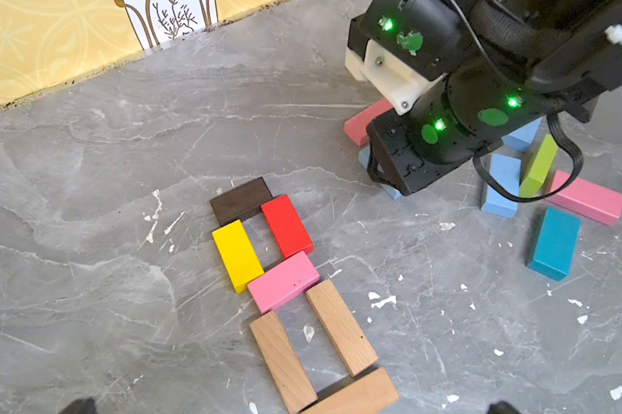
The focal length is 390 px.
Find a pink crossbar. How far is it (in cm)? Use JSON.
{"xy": [282, 281], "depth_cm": 34.9}
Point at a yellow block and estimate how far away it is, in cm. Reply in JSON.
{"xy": [235, 256], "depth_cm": 36.6}
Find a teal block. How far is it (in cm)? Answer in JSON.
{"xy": [554, 243], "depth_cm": 35.1}
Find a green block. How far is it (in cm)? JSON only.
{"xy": [537, 167], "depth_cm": 37.6}
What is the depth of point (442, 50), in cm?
21.4
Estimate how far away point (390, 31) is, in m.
0.22
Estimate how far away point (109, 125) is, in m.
0.48
